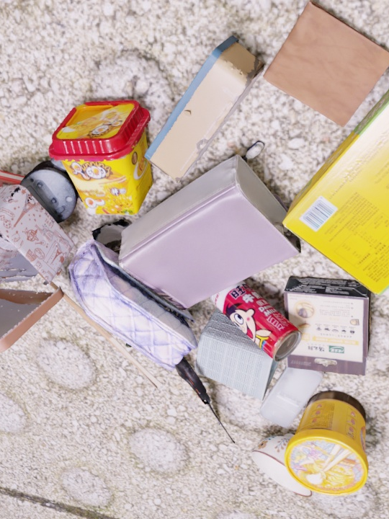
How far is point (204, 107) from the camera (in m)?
0.762
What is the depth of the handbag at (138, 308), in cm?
92.2
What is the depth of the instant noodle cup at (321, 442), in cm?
98.4
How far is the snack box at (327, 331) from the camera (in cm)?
91.8
